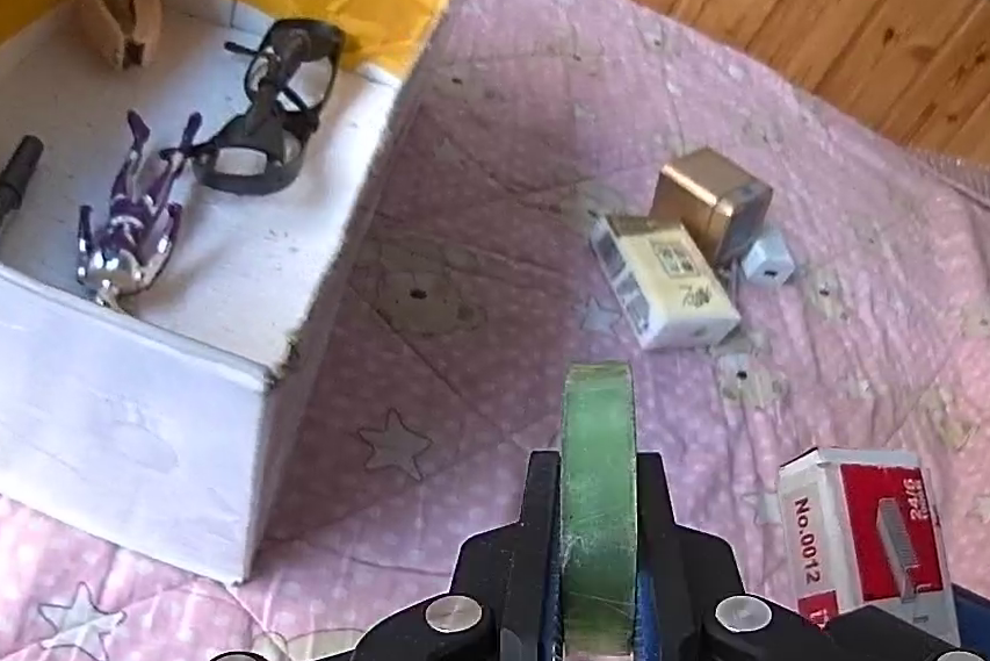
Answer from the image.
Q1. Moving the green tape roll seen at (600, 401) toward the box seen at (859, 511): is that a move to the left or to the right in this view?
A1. right

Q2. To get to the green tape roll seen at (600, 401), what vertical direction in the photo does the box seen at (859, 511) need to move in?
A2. up

